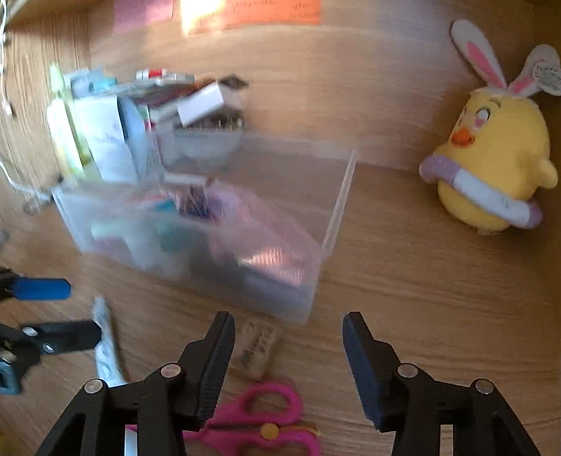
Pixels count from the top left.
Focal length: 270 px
Next, the distance between point (472, 65) and point (344, 229). Use centimeters. Round it. Digits only.
30
Which one is farther, camera-wise: point (344, 229) or point (477, 348)?
point (344, 229)
I'd like to know the distance between point (476, 133) and point (477, 348). Use centimeters. Round it. Digits only.
21
distance from point (414, 384) to point (402, 278), in centimeters? Round it. Digits only.
16
How far from the camera would you say point (472, 65) is, in centimeters? Round it. Digits only.
24
depth from camera for point (395, 220)
Use centimeters. Round it. Digits only.
28
I need to know: is point (414, 384) over 20 cm from the camera?
No
